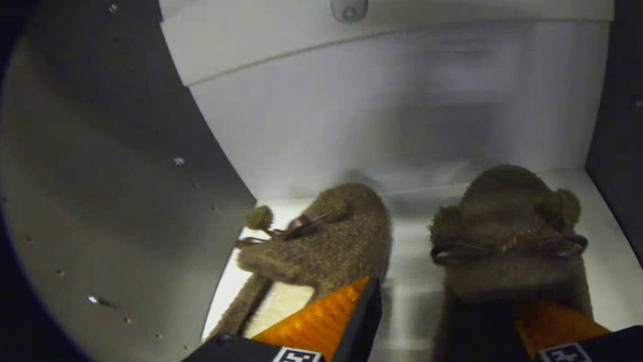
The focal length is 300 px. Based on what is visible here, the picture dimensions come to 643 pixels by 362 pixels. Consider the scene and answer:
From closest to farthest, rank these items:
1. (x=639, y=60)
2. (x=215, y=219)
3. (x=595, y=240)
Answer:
1. (x=639, y=60)
2. (x=595, y=240)
3. (x=215, y=219)

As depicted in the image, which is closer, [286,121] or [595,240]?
[595,240]

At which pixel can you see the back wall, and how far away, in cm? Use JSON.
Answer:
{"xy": [407, 100], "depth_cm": 19.1}

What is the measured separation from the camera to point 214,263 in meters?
0.261

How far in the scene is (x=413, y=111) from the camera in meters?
0.196

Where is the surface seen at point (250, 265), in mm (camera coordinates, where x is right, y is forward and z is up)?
(-44, 164, -55)

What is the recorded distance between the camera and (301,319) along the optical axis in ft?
0.363

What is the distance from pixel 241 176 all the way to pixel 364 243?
0.180m

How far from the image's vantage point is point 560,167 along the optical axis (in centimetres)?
19.3

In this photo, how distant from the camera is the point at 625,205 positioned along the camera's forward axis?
0.125 m

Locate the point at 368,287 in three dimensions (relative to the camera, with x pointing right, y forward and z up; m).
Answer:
(0.019, 0.136, -0.059)

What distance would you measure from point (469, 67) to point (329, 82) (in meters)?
0.096

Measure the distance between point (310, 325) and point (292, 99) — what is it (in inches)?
6.83

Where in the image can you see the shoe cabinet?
[116,182]

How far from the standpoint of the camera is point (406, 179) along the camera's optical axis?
0.248m

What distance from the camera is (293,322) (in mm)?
108

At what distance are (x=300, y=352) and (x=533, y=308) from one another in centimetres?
8.8

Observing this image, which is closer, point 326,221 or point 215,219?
point 326,221

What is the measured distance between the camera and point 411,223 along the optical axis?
230 mm
